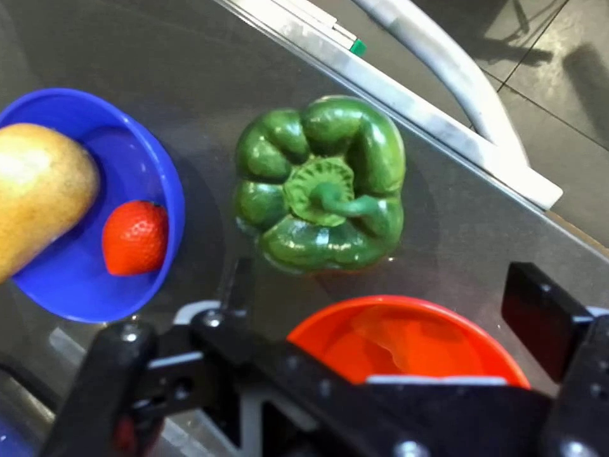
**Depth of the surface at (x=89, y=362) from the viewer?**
3.9 inches

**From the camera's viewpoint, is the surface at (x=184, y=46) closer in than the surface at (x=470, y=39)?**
Yes

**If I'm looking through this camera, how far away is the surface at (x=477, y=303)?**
10.2 inches

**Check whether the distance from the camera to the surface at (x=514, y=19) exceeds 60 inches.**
No

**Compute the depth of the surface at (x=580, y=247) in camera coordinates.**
9.4 inches

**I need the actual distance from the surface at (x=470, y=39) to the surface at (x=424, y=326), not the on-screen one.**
37.4 inches

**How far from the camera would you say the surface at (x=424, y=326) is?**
10.6 inches

